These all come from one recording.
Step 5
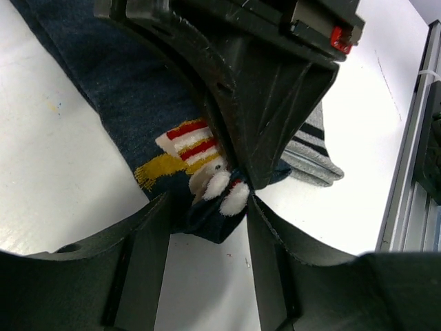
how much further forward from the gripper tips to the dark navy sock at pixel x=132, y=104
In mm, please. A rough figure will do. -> 45 mm
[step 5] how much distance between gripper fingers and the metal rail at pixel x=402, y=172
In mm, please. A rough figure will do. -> 257 mm
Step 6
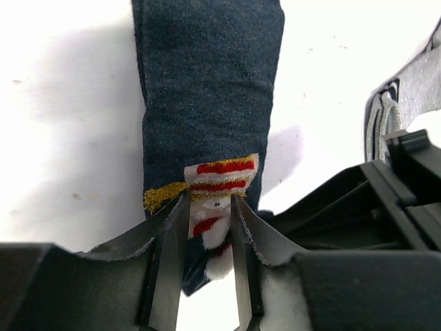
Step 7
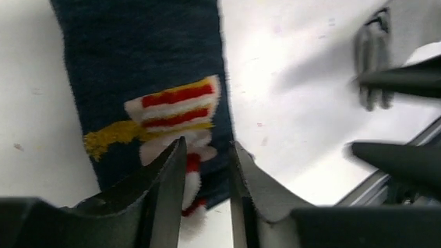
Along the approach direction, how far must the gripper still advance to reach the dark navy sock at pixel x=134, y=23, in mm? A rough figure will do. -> 29 mm
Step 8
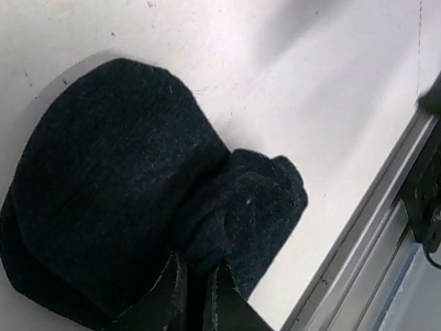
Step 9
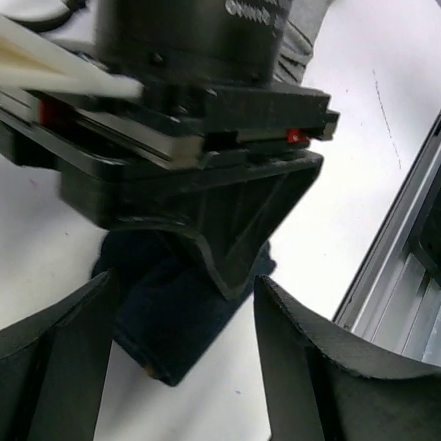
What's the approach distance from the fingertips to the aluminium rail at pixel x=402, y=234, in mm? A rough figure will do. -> 124 mm
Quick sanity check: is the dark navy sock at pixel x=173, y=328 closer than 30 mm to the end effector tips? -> nope
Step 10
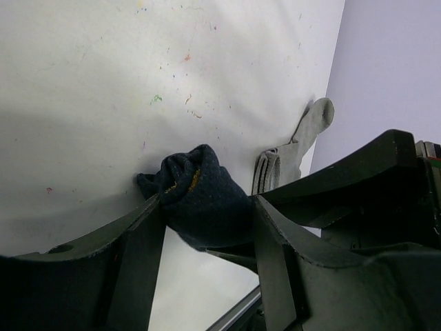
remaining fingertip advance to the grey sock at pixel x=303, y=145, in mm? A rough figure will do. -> 259 mm
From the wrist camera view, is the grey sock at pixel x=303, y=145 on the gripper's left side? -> nope
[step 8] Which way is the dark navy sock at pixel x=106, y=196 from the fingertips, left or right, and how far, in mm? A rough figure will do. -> 30 mm left
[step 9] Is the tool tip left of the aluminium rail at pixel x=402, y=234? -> yep
